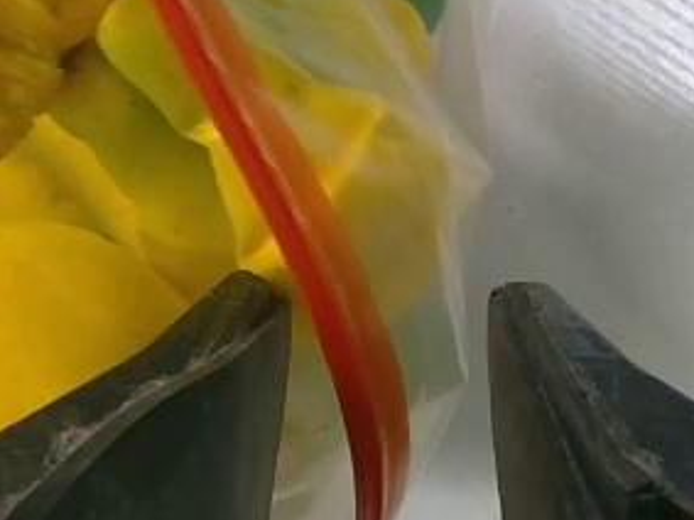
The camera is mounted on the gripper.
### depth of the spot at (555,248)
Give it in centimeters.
33.2 cm.

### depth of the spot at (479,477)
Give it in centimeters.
34.0 cm.

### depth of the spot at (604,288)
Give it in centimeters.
32.4 cm.

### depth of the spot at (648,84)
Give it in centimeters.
32.0 cm.

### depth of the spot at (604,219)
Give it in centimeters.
32.5 cm.

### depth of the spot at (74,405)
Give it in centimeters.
9.6 cm.

